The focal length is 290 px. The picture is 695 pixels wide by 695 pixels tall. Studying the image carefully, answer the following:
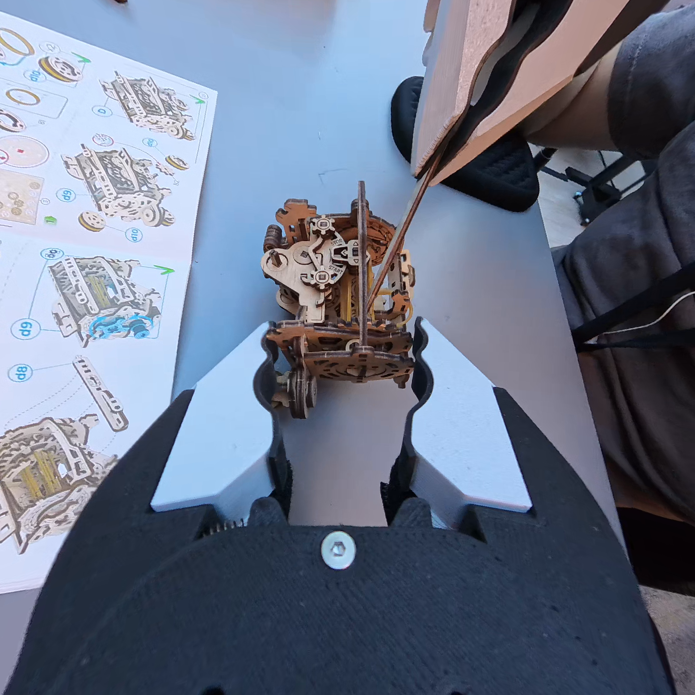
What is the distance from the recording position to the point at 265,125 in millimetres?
228

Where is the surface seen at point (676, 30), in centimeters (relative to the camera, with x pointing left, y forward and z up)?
(-29.4, 26.0, 28.2)

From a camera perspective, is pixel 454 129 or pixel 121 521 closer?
pixel 121 521

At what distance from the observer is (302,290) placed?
0.131 m

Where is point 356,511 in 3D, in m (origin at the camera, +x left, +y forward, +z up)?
(-0.005, 0.165, -0.093)

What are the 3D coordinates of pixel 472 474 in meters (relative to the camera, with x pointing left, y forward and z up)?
(-0.028, 0.066, -0.029)

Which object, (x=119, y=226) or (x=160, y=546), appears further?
(x=119, y=226)

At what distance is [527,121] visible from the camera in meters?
0.347

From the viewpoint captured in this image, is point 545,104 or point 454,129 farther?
point 545,104

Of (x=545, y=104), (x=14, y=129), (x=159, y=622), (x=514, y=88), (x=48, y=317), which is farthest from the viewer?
(x=545, y=104)

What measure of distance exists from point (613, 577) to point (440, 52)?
158 millimetres

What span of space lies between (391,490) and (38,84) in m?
0.317

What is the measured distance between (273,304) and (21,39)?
21.9cm

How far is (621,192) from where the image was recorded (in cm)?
207.6

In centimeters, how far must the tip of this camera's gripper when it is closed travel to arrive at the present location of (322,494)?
9.7

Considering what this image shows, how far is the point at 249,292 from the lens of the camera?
0.182 m

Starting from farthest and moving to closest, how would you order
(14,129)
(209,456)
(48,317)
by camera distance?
(14,129) > (48,317) > (209,456)

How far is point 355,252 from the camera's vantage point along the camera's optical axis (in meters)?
0.134

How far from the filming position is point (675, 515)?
0.926ft

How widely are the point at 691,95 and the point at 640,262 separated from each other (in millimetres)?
153

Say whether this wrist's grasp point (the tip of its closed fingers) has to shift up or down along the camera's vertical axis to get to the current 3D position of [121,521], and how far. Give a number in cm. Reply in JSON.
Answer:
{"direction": "down", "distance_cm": 4.9}

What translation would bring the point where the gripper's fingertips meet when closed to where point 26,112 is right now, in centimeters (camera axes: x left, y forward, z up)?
(17.8, 0.9, 11.6)

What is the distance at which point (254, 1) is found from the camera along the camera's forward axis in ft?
0.884

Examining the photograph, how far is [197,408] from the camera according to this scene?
0.084 meters

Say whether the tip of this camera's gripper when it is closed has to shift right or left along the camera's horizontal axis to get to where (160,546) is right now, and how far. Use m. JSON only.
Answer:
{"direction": "left", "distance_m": 0.034}

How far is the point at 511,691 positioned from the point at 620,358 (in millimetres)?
342

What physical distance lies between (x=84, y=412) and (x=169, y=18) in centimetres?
29.8
